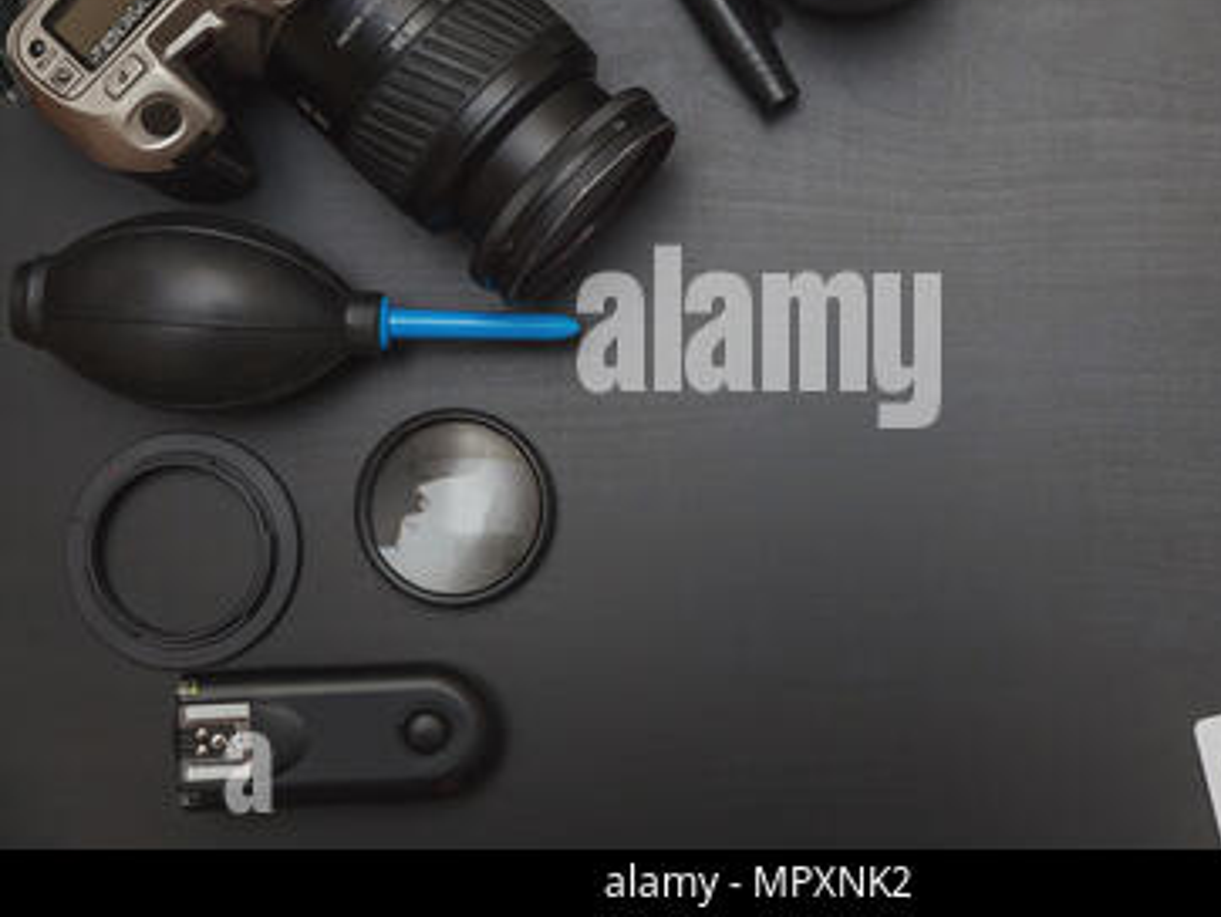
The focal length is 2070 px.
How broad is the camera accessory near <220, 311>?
About 53 mm.
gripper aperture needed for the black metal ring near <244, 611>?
70 mm
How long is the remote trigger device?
Looks like 96 mm.
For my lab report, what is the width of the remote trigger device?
About 39 mm, judging by the image.
